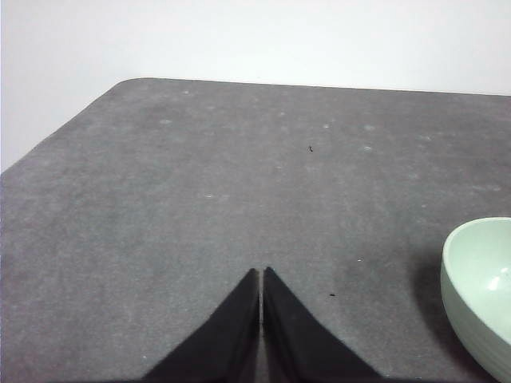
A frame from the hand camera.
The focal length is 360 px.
If I'm the end effector, what's the offset to the green bowl at pixel (480, 284) from my fingertips? A rough figure will do.
16 centimeters to the right, 9 centimeters down and 12 centimeters forward, gripper frame.
